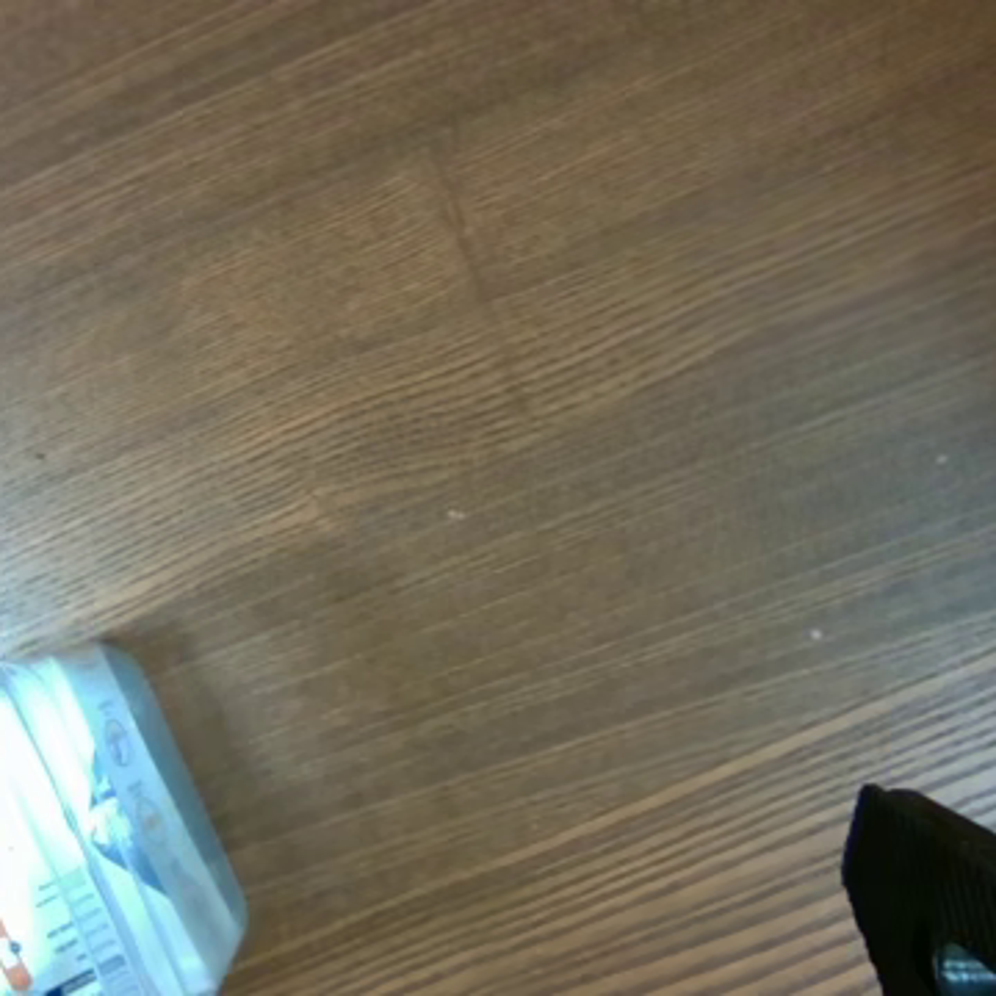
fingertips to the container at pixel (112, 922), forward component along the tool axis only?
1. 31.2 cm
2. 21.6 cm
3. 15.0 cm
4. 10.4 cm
4. 10.4 cm
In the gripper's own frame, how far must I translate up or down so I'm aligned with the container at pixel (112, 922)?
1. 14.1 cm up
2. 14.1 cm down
2. 14.1 cm down
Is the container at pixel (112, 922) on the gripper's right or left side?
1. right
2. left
2. left
